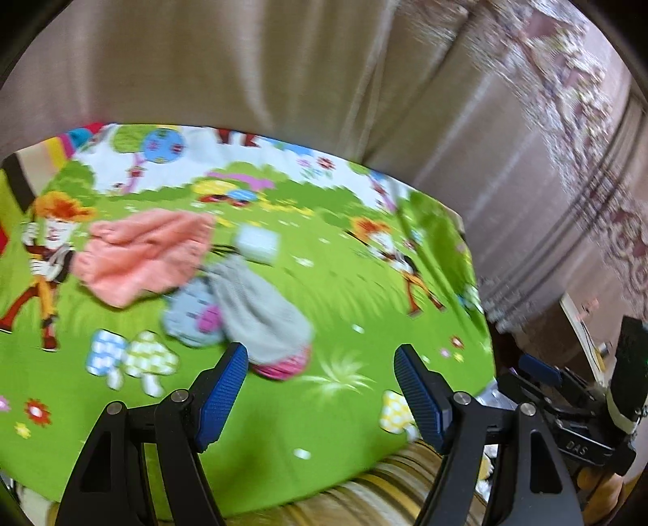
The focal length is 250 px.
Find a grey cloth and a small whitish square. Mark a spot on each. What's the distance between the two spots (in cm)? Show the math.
Grey cloth: pixel (259, 312), depth ≈ 24.7 cm
Small whitish square: pixel (257, 243), depth ≈ 32.1 cm
Offset across the image ≈ 8.4 cm
Depth offset = 32.1 - 24.7 = 7.4 cm
Straight-line distance = sqrt(offset across the image^2 + depth offset^2) = sqrt(8.4^2 + 7.4^2) = 11.2 cm
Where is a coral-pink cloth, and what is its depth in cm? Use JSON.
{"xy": [146, 255], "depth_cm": 23.5}
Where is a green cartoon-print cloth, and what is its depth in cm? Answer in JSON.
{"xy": [365, 291], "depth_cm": 38.0}
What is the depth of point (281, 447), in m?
0.192
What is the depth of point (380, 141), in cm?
57.4
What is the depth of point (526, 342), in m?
1.416
